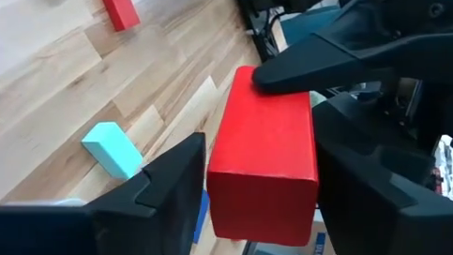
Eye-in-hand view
**Question:** Is the width of the red block located at x=262, y=171 smaller than 0.02 m?
a. Yes
b. No
**Answer:** b.

**Question:** The teal block located at x=107, y=143 doesn't move, so does the red block located at x=262, y=171 have to travel farther from the camera or closer to the camera to get to it?
a. closer
b. farther
**Answer:** b.

**Question:** Could you check if the teal block located at x=107, y=143 is to the left or right of the red block located at x=262, y=171 in this image?
a. left
b. right
**Answer:** a.

